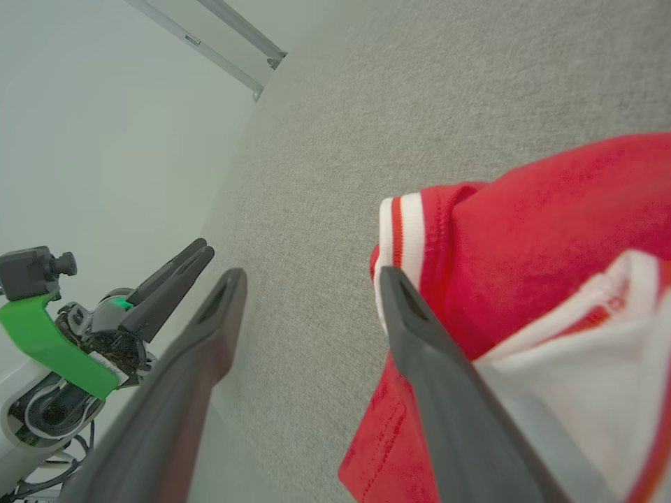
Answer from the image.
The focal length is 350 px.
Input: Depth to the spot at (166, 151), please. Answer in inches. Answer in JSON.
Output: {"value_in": 30.8}
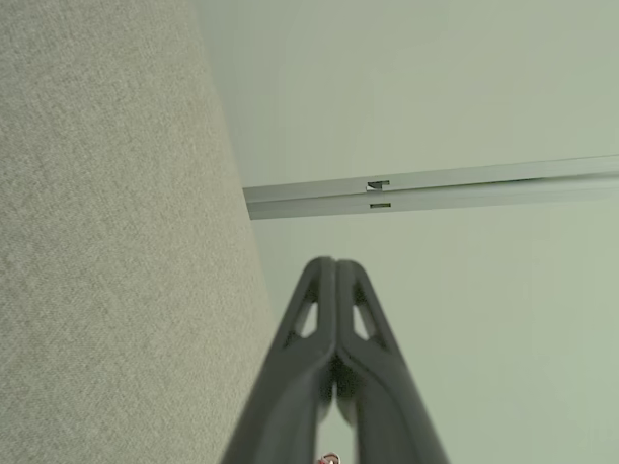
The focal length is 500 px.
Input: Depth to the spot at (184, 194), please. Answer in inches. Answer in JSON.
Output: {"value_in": 12.2}
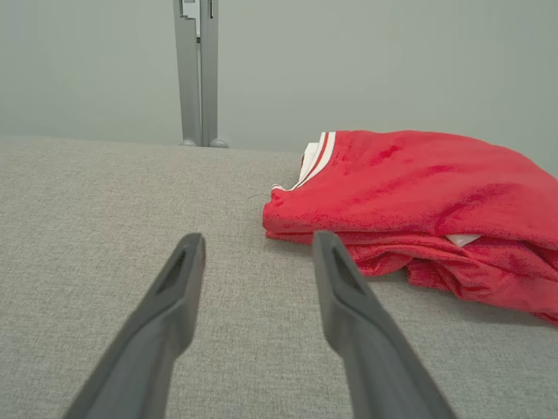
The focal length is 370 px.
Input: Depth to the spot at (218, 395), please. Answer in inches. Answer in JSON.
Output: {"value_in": 7.5}
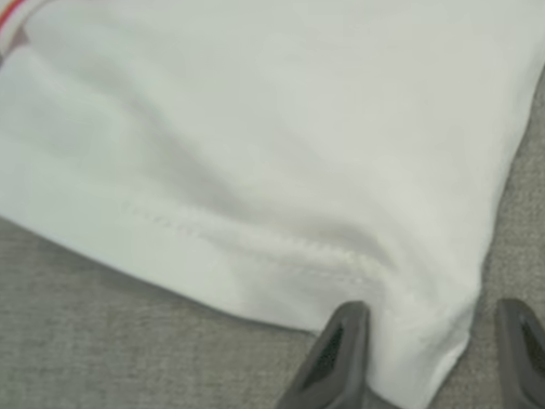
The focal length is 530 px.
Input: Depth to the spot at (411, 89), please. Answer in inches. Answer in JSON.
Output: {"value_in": 4.6}
